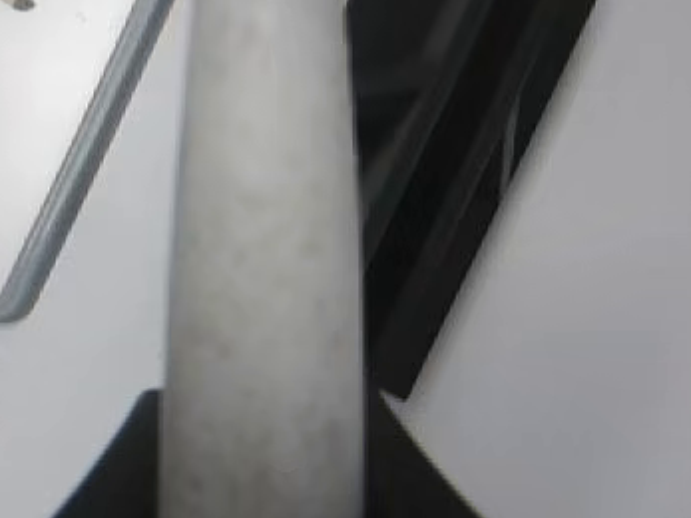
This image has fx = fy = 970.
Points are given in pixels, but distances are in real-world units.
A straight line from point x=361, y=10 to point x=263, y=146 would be 0.267 m long.
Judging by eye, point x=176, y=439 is 0.086 m from the camera.
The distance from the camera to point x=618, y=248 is 0.351 m.
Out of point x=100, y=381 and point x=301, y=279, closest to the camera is point x=301, y=279.
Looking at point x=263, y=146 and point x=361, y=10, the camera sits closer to point x=263, y=146.
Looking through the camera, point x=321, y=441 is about 0.085 m away.
